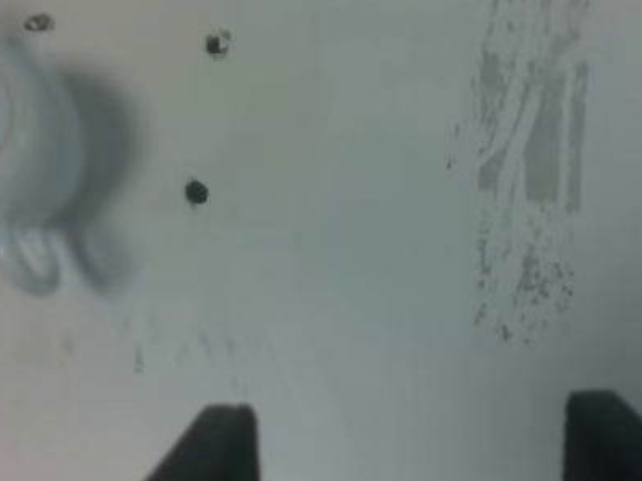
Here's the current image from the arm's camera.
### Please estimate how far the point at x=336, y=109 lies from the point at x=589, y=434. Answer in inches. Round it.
13 in

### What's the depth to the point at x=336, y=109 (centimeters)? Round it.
41 cm

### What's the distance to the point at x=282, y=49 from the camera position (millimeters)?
421 mm

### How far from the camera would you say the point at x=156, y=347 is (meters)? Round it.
0.40 m

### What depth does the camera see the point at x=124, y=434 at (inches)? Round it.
16 in

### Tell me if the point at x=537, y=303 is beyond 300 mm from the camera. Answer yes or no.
yes

